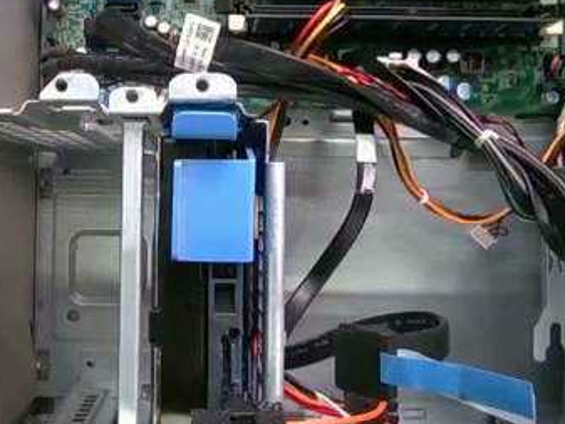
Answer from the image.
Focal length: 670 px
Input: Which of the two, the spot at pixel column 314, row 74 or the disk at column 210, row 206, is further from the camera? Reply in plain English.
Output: Probably the spot at pixel column 314, row 74.
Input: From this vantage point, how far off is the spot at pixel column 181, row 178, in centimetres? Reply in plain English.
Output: Somewhere near 16.7 centimeters.
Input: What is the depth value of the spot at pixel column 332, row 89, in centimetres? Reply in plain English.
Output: Looks like 25.0 centimeters.
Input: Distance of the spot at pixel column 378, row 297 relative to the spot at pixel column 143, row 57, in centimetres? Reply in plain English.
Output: Around 16.6 centimeters, point to point.
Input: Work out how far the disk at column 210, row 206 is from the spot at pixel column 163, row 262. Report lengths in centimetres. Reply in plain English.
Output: My estimate is 1.9 centimeters.
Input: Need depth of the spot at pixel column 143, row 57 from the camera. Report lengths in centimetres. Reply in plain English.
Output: It's roughly 24.7 centimeters from the lens.
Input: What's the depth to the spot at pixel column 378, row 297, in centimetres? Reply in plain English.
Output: About 33.6 centimeters from the camera.
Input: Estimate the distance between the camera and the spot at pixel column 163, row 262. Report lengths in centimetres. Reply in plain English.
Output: It's roughly 17.2 centimeters from the lens.
